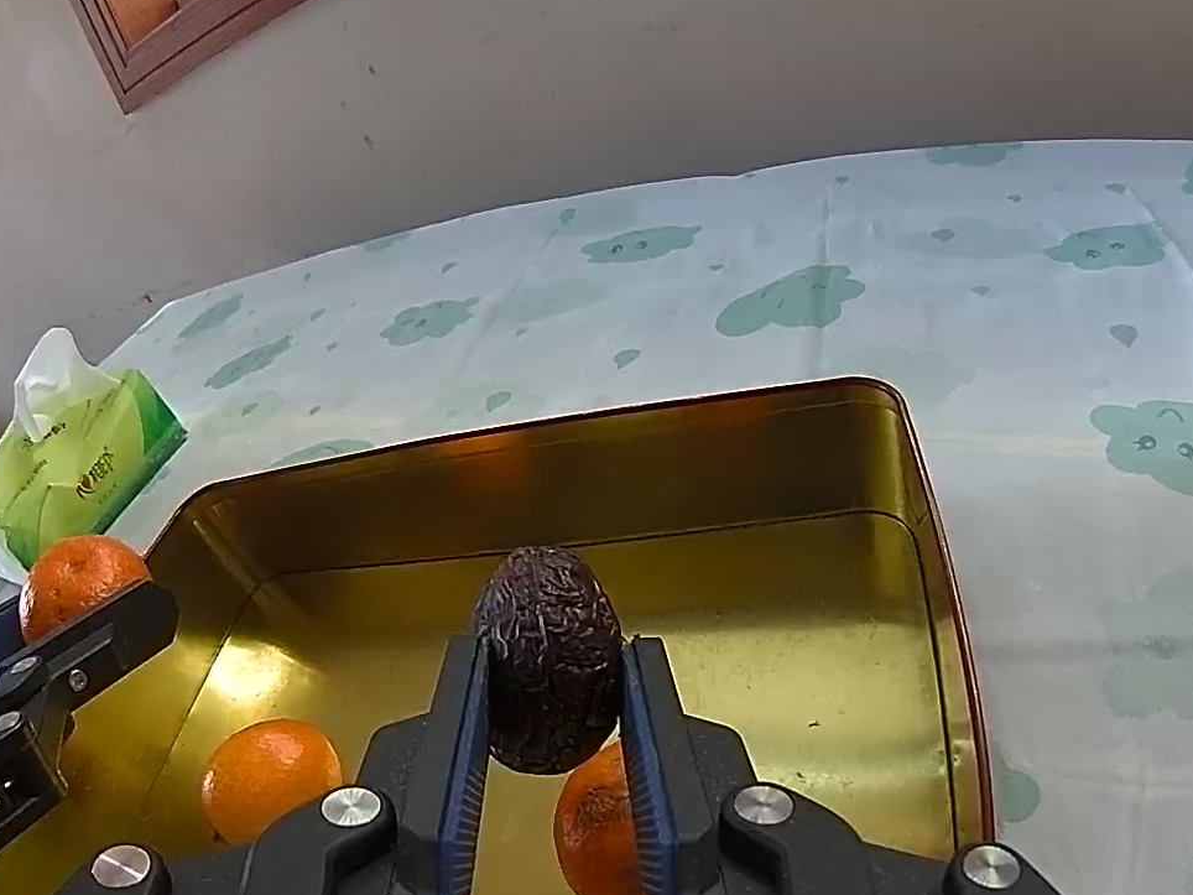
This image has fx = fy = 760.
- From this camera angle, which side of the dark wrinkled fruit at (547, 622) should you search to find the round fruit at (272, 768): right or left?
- Left.
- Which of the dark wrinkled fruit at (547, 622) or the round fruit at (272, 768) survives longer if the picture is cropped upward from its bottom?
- The dark wrinkled fruit.
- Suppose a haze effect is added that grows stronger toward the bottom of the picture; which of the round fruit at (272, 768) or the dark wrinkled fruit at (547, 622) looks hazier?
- The round fruit.
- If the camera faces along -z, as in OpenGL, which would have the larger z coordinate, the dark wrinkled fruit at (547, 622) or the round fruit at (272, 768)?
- The dark wrinkled fruit.
